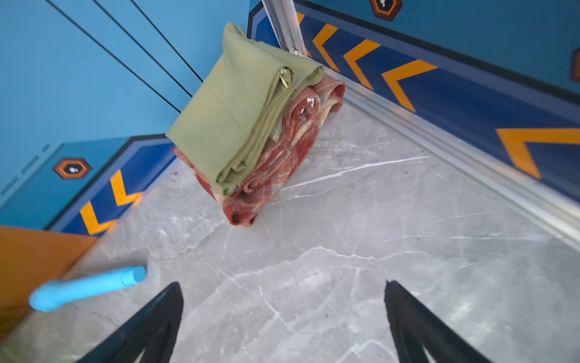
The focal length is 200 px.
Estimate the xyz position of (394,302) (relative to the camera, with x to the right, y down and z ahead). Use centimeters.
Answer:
(4.7, 5.1, 8.6)

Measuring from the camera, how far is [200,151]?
0.295 m

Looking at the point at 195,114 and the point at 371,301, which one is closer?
the point at 371,301

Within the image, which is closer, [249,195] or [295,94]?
[295,94]

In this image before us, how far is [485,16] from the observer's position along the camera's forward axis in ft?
0.604

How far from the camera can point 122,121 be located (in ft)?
1.174

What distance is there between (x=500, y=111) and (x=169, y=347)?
1.167 ft

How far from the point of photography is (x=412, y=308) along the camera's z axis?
75 millimetres

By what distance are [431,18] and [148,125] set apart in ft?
1.495

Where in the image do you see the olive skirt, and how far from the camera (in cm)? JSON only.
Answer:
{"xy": [229, 119], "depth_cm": 29.1}

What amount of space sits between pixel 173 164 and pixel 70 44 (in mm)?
221

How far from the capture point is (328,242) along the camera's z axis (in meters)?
0.270

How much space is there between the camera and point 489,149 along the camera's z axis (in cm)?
27.4

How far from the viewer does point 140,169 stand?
427 millimetres

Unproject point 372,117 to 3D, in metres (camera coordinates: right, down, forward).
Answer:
(0.136, -0.083, 0.310)

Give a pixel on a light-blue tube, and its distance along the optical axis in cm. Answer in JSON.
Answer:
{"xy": [88, 287], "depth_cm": 34.7}

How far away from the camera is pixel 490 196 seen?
227 millimetres

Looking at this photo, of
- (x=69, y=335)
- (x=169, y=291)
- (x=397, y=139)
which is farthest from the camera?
(x=69, y=335)

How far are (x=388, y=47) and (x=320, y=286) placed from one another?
31.7 centimetres
